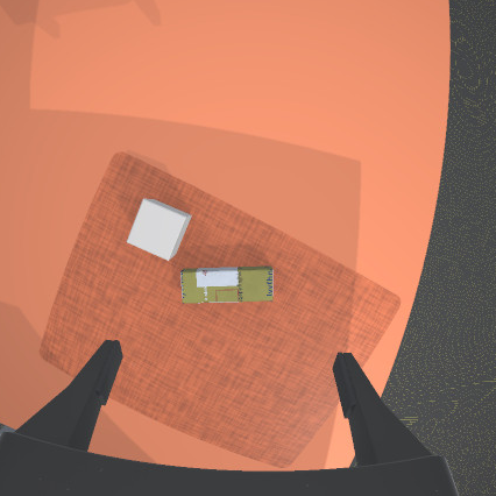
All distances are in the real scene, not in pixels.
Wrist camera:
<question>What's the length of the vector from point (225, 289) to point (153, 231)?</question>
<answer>3 inches</answer>
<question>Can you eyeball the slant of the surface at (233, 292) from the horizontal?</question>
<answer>0 degrees</answer>
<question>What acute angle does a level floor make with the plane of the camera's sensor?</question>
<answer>8 degrees</answer>
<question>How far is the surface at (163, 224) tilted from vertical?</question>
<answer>90 degrees</answer>
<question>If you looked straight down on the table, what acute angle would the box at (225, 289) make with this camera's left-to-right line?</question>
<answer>1 degree</answer>
